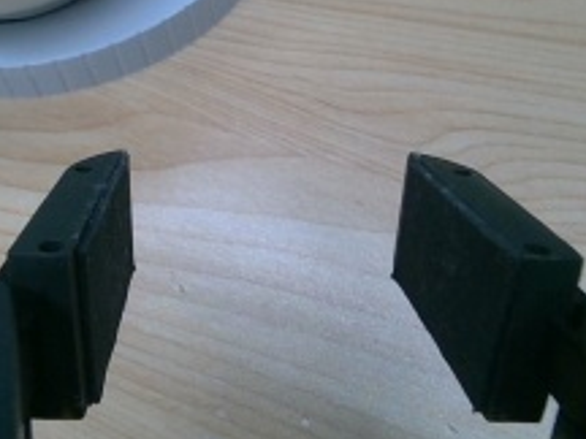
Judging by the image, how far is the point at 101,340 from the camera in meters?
0.080

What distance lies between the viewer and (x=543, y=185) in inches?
6.91

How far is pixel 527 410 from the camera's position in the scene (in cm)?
8.6

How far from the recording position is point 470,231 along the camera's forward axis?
8.6 cm

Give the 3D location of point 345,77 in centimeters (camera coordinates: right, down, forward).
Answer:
(1.7, -4.8, 19.9)

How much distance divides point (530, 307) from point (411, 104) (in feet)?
0.402

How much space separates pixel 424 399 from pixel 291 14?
0.140 metres

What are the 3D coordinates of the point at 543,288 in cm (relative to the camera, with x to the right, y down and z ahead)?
(3.1, 0.8, 7.8)

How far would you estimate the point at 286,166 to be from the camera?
0.181 meters

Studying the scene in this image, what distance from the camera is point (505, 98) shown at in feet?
0.629

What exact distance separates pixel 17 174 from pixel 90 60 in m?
0.046

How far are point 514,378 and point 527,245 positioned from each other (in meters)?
0.018

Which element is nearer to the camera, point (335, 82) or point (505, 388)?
point (505, 388)

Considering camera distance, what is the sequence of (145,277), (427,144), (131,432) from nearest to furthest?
(131,432), (145,277), (427,144)

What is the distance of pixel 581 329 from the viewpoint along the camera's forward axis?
77 mm

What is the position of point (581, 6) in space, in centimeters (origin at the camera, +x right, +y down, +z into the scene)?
(9.9, -7.4, 21.1)

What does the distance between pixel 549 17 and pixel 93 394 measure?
0.647ft

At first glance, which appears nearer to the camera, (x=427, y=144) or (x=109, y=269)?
(x=109, y=269)

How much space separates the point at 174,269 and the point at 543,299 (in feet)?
0.352

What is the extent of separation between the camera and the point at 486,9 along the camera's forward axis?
0.213 meters

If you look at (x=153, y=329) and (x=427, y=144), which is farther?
(x=427, y=144)

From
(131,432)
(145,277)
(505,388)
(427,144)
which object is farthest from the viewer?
(427,144)

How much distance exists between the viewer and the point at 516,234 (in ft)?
0.268
